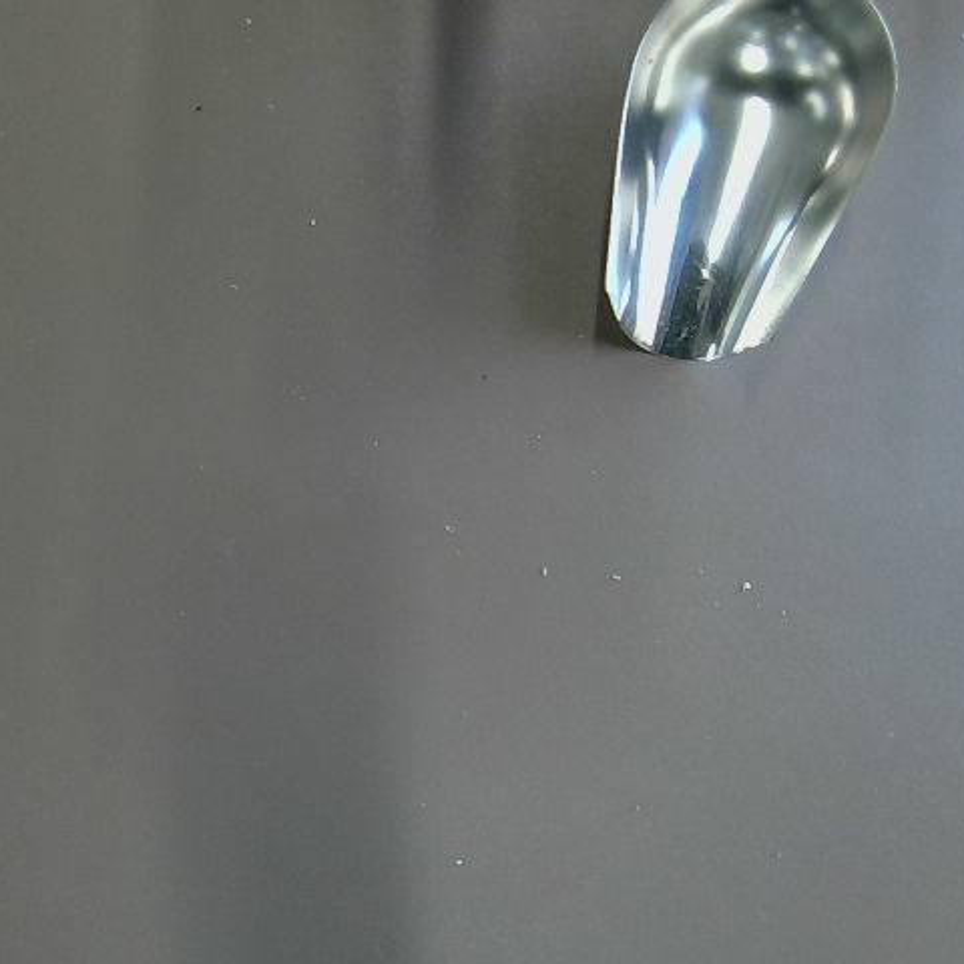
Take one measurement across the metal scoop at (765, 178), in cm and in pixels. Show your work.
Physical size ≈ 9.2 cm
Opposite edges: (614, 161), (852, 189)
Size in the image = sqrt((852 - 614)^2 + (189 - 161)^2) = 240 px
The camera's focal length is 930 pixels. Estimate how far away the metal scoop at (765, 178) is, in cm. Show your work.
Depth = focal length * physical size / size in the image = 930 * 9.2 / 240 = 35.6 cm
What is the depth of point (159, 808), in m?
0.38
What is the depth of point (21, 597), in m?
0.39
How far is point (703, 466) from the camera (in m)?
0.38
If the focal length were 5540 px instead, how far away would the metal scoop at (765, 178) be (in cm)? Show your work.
Depth = focal length * physical size / size in the image = 5540 * 9.2 / 240 = 212.4 cm
